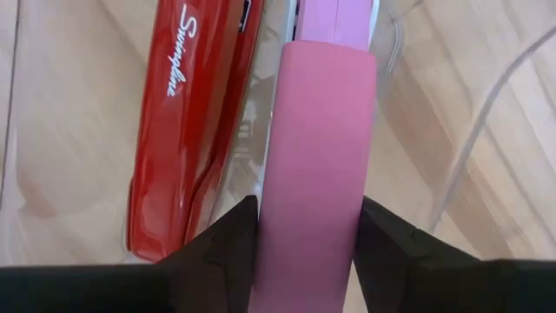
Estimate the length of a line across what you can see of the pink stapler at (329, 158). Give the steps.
Real size: about 3.2 cm
Endpoints: (267, 151), (367, 163)
Size in pixels = sqrt((367 - 267)^2 + (163 - 151)^2) = 101 px
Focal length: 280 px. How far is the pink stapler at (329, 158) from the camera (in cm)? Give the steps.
Distance = focal length * real size / size in pixels = 280 * 3.2 / 101 = 8.9 cm
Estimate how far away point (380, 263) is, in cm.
7.6
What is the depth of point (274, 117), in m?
0.092
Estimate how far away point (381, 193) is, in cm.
19.3
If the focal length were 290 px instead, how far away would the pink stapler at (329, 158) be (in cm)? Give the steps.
Distance = focal length * real size / size in pixels = 290 * 3.2 / 101 = 9.2 cm
